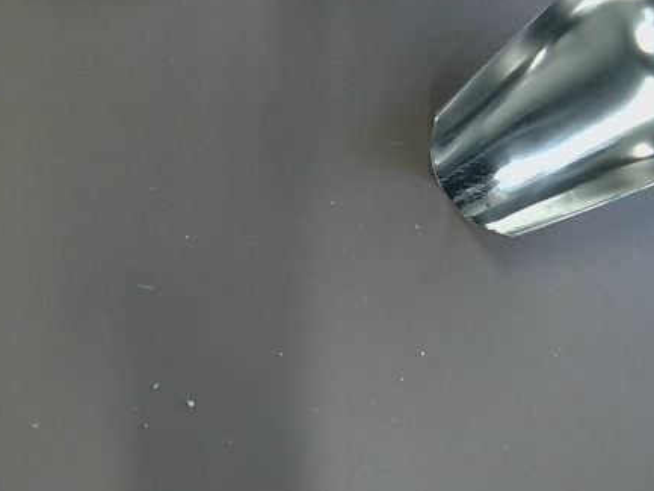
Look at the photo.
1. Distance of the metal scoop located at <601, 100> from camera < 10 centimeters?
no
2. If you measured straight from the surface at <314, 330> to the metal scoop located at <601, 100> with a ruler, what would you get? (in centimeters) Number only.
17.1
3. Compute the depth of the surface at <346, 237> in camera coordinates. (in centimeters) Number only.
34.5
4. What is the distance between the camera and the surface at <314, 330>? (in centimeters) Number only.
34.6
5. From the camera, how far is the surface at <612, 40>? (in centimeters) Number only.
30.4
